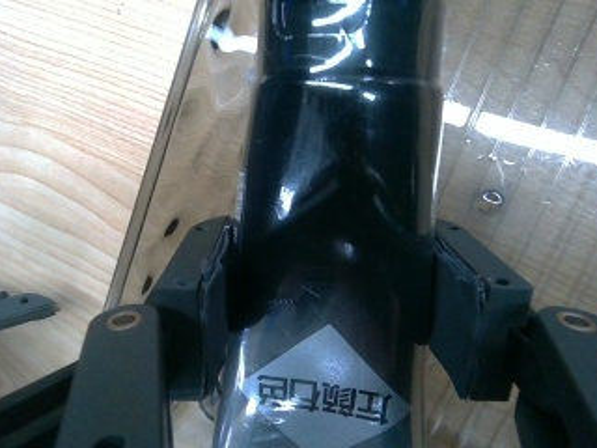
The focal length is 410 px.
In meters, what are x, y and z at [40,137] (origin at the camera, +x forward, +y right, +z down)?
(0.199, -0.130, -0.044)

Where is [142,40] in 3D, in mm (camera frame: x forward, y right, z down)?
(176, -69, -81)

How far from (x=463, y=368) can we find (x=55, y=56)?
21.7 centimetres

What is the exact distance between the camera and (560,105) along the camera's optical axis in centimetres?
13.0

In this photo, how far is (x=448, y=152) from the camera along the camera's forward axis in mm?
141

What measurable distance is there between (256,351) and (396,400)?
0.093ft

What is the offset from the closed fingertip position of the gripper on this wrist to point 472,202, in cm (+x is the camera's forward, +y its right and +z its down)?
(2.7, 5.3, -1.4)

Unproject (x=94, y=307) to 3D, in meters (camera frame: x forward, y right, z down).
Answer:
(0.196, -0.100, 0.041)

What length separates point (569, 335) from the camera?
0.063 m

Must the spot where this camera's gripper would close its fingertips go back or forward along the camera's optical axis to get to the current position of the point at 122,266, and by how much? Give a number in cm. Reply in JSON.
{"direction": "forward", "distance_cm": 7.6}

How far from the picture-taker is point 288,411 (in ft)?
0.253

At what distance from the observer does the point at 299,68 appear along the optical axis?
0.250 ft

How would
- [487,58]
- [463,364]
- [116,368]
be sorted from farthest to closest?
1. [487,58]
2. [463,364]
3. [116,368]

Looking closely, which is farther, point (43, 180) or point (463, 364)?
point (43, 180)

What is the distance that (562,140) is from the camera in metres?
0.130

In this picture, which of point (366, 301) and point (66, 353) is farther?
point (66, 353)

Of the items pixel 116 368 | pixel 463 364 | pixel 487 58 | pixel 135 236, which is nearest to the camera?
pixel 116 368

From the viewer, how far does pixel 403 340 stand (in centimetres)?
7.9

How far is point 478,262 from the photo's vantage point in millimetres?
77

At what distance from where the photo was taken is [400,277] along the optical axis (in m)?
0.080

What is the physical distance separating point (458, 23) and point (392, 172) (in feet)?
0.299

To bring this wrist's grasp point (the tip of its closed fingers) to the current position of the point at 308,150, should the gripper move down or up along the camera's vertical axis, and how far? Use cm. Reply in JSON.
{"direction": "up", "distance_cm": 2.0}

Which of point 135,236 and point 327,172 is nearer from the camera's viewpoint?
point 327,172

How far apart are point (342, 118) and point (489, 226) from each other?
0.288ft

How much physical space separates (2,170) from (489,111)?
9.12 inches

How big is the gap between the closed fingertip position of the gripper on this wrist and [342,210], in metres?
0.037

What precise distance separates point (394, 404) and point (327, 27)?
0.235ft
